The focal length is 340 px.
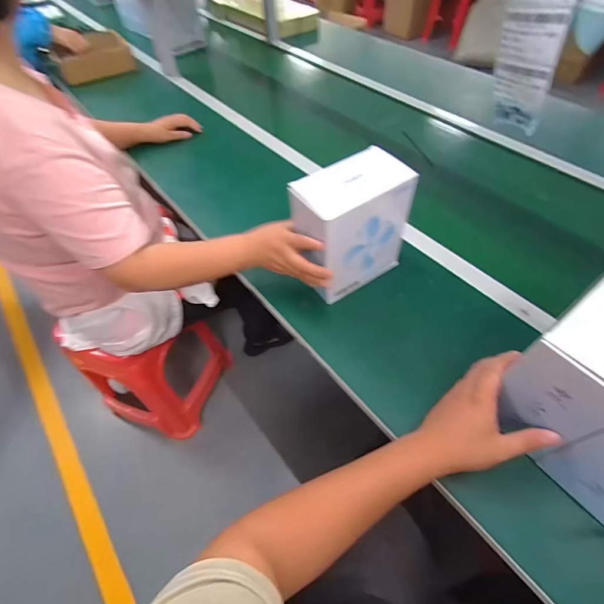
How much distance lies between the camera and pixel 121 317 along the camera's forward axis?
78.0 cm

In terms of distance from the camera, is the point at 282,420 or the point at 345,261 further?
the point at 282,420

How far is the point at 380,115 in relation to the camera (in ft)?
3.768

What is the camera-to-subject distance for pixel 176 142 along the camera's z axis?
38.87 inches

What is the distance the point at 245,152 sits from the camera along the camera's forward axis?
0.939m

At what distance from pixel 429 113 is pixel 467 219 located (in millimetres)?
499

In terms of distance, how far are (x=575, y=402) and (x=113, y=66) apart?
1.651 meters

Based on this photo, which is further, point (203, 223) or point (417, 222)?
point (203, 223)

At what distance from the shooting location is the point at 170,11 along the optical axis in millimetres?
1318

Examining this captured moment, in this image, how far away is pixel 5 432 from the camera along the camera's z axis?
1.598m

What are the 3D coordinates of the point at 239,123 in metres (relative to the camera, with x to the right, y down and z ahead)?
(-0.177, -0.506, 0.974)

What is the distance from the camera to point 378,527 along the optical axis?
495 millimetres

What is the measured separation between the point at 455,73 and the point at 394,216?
1.050 m

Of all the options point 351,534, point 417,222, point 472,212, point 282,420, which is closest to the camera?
point 351,534

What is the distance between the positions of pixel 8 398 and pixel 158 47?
168.6 cm

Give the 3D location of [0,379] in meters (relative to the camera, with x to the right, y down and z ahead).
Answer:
(-1.439, 0.369, 1.635)

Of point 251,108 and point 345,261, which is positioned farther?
point 251,108

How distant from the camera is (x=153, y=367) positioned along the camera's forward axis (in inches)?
38.13

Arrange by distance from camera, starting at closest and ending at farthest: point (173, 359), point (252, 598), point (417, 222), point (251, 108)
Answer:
point (252, 598)
point (417, 222)
point (173, 359)
point (251, 108)

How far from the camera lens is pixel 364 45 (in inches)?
59.43

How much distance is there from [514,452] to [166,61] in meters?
1.549

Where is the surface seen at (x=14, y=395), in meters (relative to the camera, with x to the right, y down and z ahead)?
(-1.389, 0.453, 1.655)

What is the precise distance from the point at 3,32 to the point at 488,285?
0.860 metres
